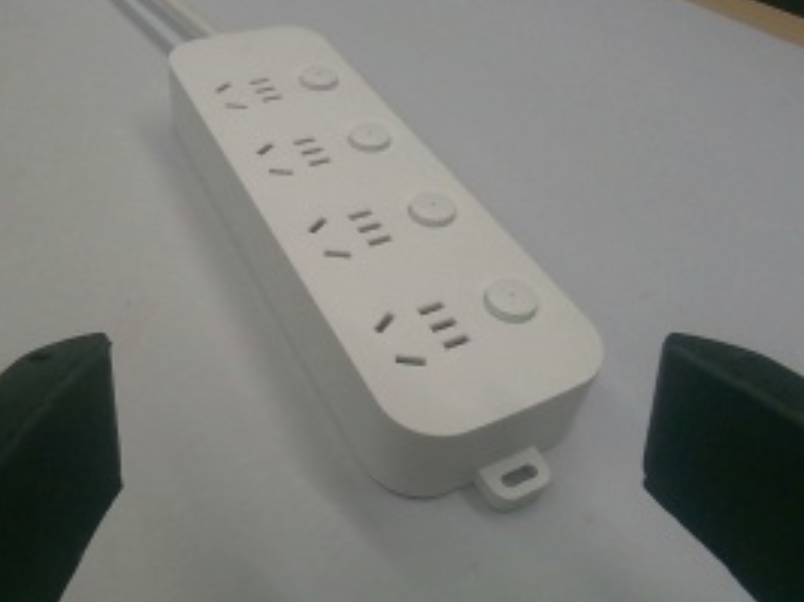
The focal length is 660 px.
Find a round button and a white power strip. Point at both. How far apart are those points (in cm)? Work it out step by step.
Round button: at (509, 297), depth ≈ 18.0 cm
White power strip: at (448, 346), depth ≈ 17.0 cm
Gap in the image plane ≈ 2.3 cm
Depth gap = 18.0 - 17.0 = 1.0 cm
Distance = √(gap in the image plane² + depth gap²) = √(2.3² + 1.0²) = 2.5 cm
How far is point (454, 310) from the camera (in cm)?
17.9
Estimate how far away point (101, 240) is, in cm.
23.3
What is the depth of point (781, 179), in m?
0.285
